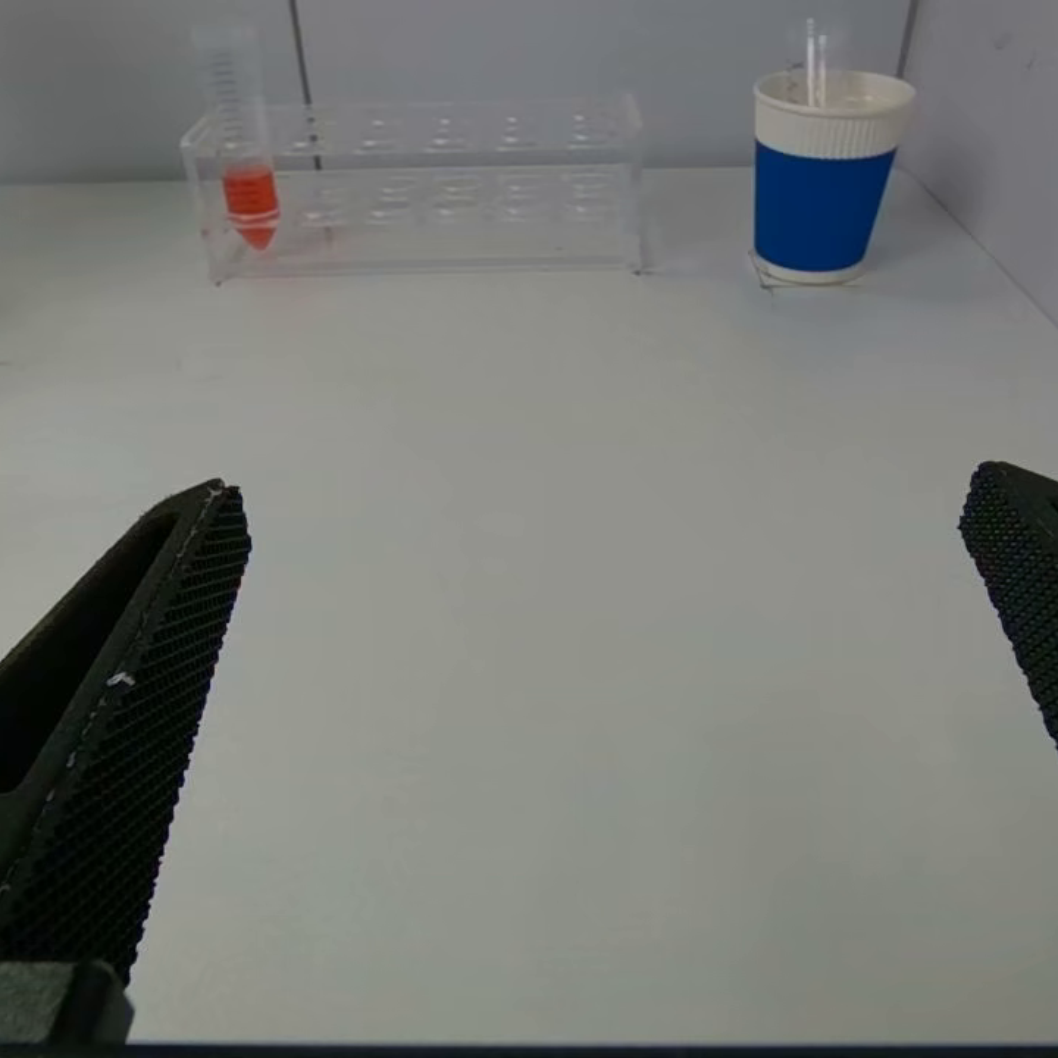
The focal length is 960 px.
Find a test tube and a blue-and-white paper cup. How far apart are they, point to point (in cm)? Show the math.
Test tube: at (253, 181), depth ≈ 50.6 cm
Blue-and-white paper cup: at (822, 144), depth ≈ 45.1 cm
Offset across the image ≈ 28.5 cm
Depth offset = 50.6 − 45.1 = 5.5 cm
Total distance = √(offset across the image² + depth offset²) = √(28.5² + 5.5²) = 29.0 cm
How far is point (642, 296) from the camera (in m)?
0.50
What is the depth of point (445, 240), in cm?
54.3
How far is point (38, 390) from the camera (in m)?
0.43
